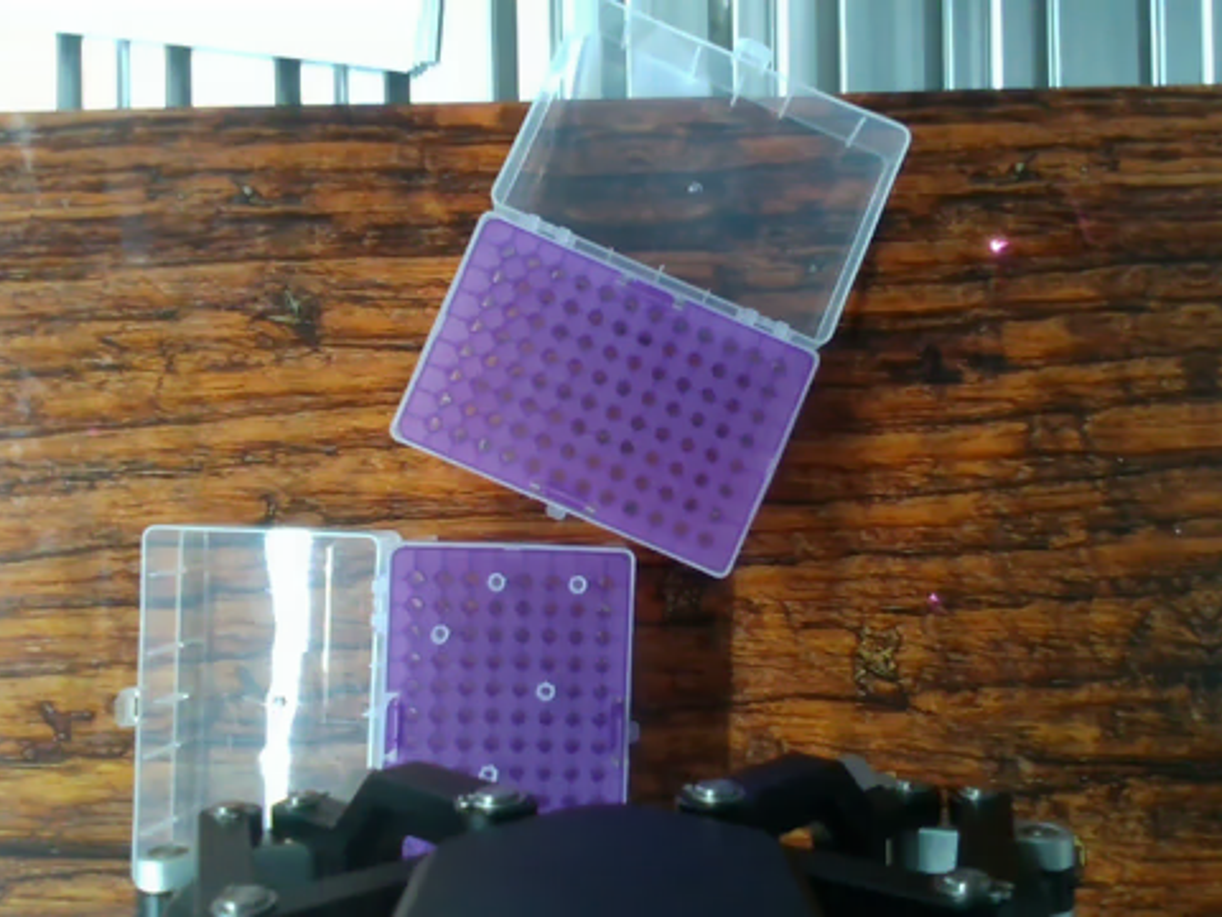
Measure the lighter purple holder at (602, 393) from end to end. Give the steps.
Real size ≈ 12.1 cm
Edge pixels: (435, 324), (773, 468)
Size in the image = √((773 − 435)² + (468 − 324)²) = 367 px
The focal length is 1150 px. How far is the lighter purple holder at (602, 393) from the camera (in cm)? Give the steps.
Distance from the camera = focal length × real size / size in the image = 1150 × 12.1 / 367 = 37.9 cm
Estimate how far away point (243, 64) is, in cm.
42.2
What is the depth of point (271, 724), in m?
0.42
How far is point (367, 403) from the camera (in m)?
0.42
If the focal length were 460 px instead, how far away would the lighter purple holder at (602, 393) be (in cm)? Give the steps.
Distance from the camera = focal length × real size / size in the image = 460 × 12.1 / 367 = 15.2 cm
